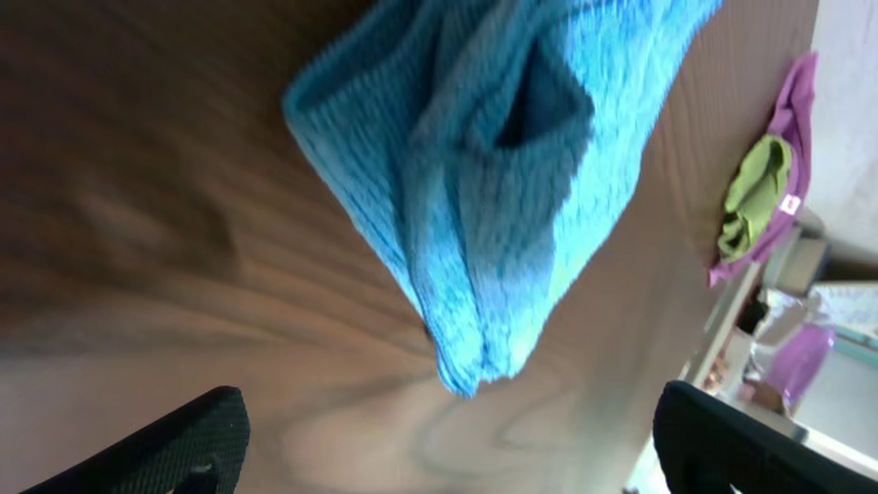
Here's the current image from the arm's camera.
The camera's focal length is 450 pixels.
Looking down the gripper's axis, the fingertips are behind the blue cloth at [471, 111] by 2.9 cm.
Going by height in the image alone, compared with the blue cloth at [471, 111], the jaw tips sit lower.
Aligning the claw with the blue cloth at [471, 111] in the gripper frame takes 0.7 cm to the right and 5.6 cm up.
